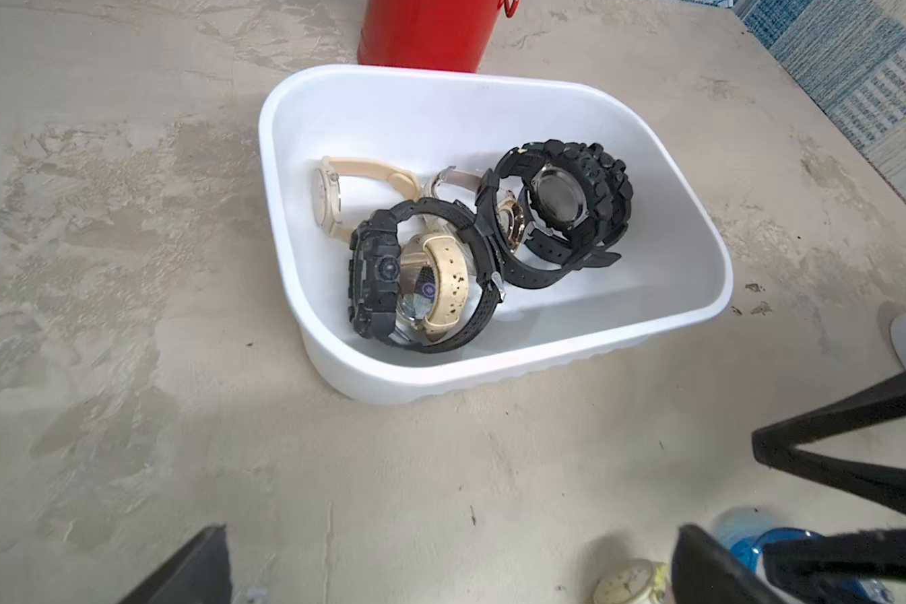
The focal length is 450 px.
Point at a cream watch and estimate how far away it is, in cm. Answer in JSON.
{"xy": [338, 167], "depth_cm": 25.8}
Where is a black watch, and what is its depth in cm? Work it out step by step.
Position in the image: (558, 170)
Edges: (521, 146), (574, 270)
Size in pixels = √((574 - 521)² + (270 - 146)²) = 135 px
Actual size ≈ 7.5 cm
Depth = focal length · actual size / size in pixels = 450 · 7.5 / 135 = 25.0 cm
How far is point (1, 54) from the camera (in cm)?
24.8
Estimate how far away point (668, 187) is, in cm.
28.7
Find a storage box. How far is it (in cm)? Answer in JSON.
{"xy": [419, 119], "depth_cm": 26.4}
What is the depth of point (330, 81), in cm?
22.4
